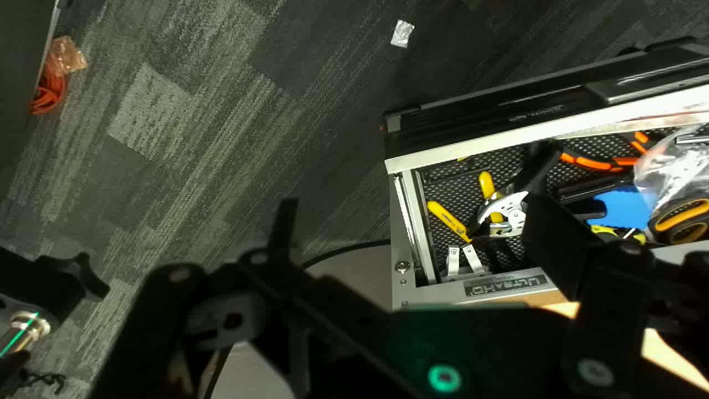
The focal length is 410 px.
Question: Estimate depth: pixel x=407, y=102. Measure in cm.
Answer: Pixel x=407, y=102 sits about 119.5 cm away.

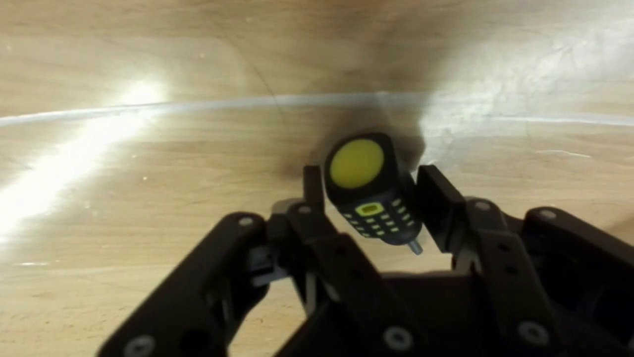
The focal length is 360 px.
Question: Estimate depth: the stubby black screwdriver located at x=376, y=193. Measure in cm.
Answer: The stubby black screwdriver located at x=376, y=193 sits about 13.3 cm away.

